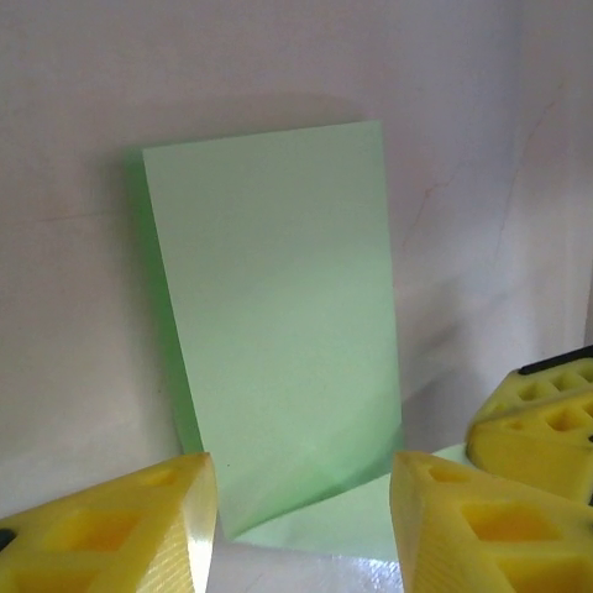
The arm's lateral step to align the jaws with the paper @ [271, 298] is 0.9 centimeters left.
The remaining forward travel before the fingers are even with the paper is 6.4 centimeters.
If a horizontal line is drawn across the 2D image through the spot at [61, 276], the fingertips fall below it.
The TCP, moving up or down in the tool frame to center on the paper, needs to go 0.7 centimeters up.
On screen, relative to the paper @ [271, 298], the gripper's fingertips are lower.
